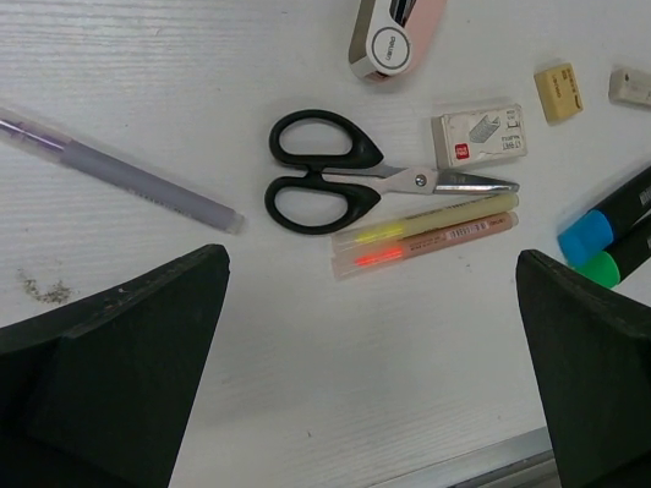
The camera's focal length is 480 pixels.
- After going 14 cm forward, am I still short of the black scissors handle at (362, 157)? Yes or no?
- no
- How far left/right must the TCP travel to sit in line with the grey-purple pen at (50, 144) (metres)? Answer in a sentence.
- The horizontal offset in the image from the tool tip to the grey-purple pen at (50, 144) is 0.141 m to the left.
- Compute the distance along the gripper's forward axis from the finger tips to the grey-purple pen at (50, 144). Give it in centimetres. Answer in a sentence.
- To be level with the grey-purple pen at (50, 144), the gripper must still advance 6.7 cm.
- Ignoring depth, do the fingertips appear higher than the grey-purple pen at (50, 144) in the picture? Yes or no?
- No.
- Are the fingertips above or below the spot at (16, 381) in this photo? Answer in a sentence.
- The fingertips appear above the spot at (16, 381) in the photo.
